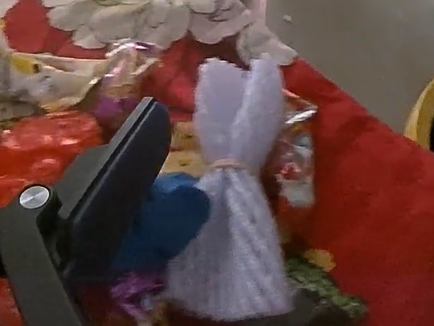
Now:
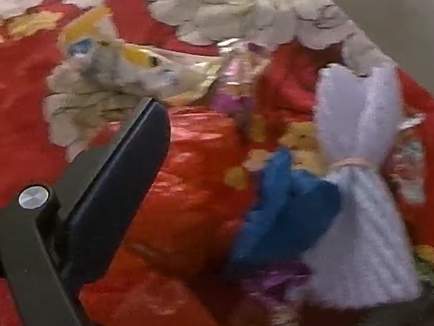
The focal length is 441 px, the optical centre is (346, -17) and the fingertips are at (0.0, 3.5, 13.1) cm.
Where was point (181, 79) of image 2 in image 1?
[60, 85]
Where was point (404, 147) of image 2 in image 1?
[292, 144]
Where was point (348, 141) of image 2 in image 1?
[223, 141]
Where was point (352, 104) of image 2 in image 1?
[230, 101]
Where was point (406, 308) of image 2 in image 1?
[281, 321]
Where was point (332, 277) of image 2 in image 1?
[202, 287]
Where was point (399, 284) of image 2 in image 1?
[264, 296]
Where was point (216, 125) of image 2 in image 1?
[79, 129]
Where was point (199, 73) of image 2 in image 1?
[83, 77]
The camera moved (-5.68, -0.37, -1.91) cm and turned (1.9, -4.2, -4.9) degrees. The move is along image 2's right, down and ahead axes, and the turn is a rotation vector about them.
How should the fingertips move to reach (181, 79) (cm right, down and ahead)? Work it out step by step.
Same point in image 1: (60, 85)
Lens distortion: too large to triangulate
Depth by eye ≈ 23.8 cm
Right of the camera ≈ -9.5 cm
Down from the camera ≈ 5.5 cm
Offset = (right, down, depth) - fingertips = (-9.5, 5.5, 23.8) - (0.0, 3.5, 13.1) = (-9.5, 2.0, 10.7) cm
If I closed now, would that point be between the fingertips? no
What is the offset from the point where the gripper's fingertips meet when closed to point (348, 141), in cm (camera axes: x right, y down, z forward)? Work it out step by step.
Same point in image 1: (223, 141)
Lens distortion: too large to triangulate
Depth by eye ≈ 23.4 cm
Right of the camera ≈ 0.1 cm
Down from the camera ≈ 8.7 cm
Offset = (right, down, depth) - fingertips = (0.1, 8.7, 23.4) - (0.0, 3.5, 13.1) = (0.1, 5.2, 10.3) cm
If I closed now, would that point be between the fingertips? no
